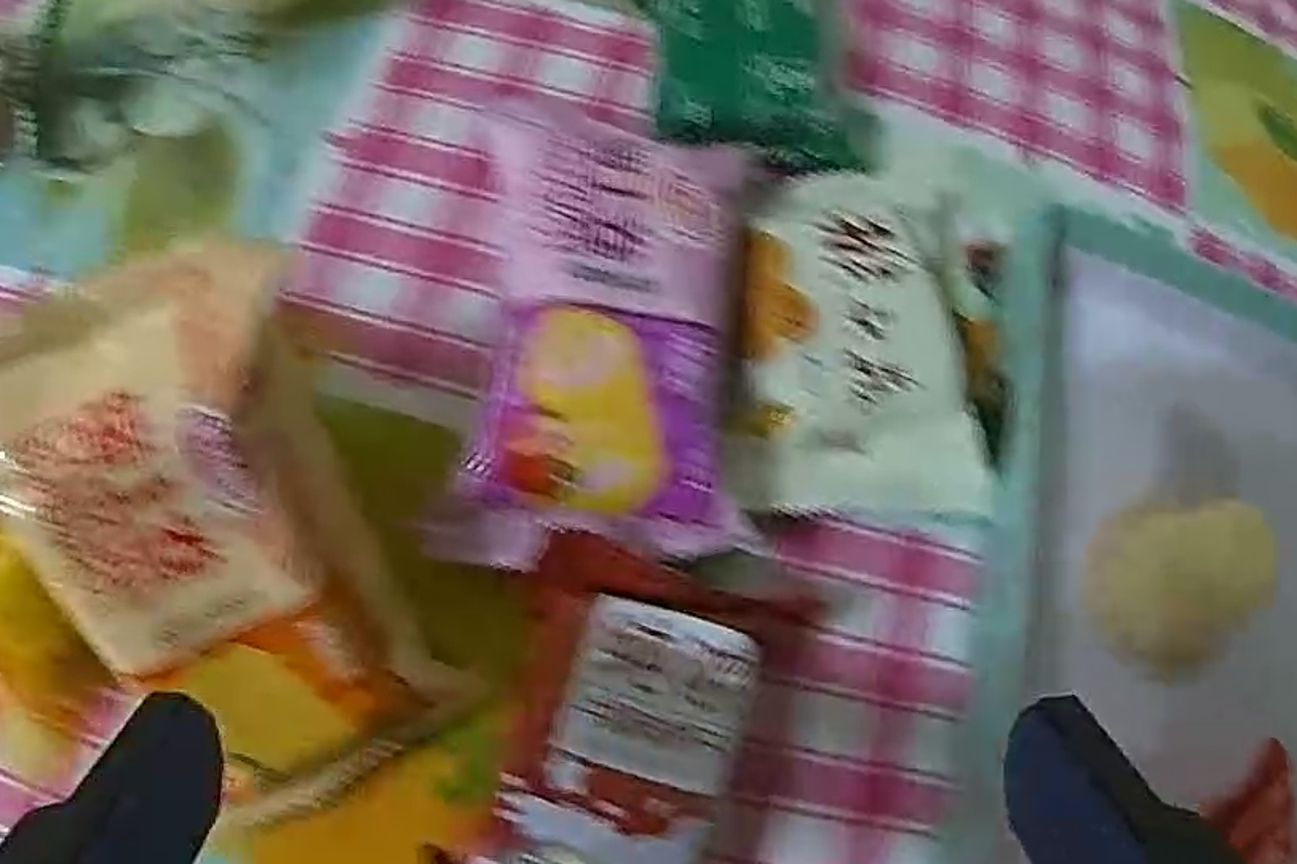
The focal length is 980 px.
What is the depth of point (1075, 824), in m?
0.090
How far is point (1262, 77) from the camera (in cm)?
30.0
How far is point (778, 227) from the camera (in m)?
0.221
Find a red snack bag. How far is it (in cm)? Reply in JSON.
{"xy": [642, 669], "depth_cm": 17.3}
